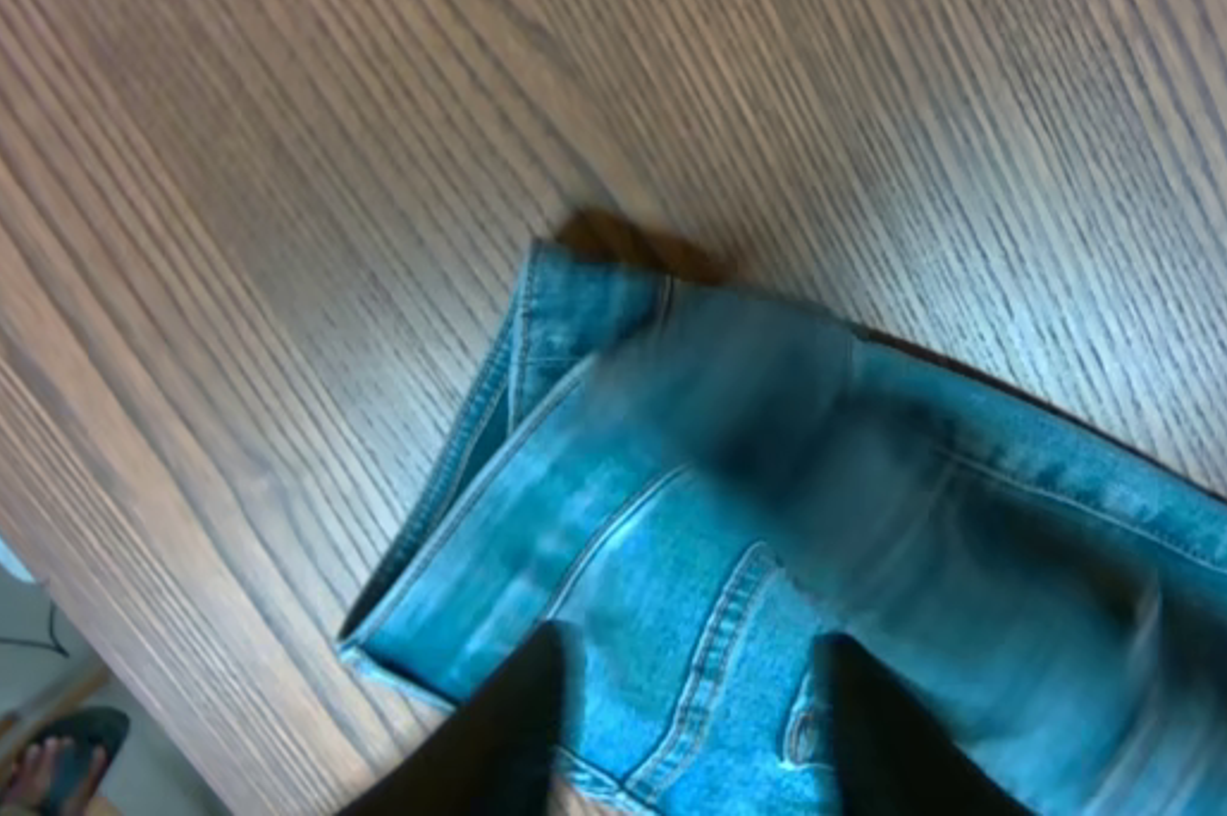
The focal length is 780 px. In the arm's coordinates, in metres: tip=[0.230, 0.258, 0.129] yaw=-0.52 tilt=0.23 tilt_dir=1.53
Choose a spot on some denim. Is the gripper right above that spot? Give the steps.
Denim: at (729, 483)
Spot straight below the gripper: (746, 403)
Offset right in the image ≈ -0.004 m
Offset up in the image ≈ -0.021 m
Image right, in the arm's axes = (cos(yaw), sin(yaw)) = (cos(-0.52), sin(-0.52)) = (0.868, -0.497)
Image up, in the arm's axes = (-sin(yaw), cos(yaw)) = (0.497, 0.868)
Move = offset right * image right + offset up * image up = -0.004 * (0.868, -0.497) + (-0.021) * (0.497, 0.868) = (-0.014, -0.016) m
Target = tip + move = (0.230, 0.258) + (-0.014, -0.016) = (0.216, 0.242) m
Distance to move = sqrt((-0.014)^2 + (-0.016)^2) = 0.021 m
Lined up (within 0.02 m)? 0.021 >= 0.02, so no
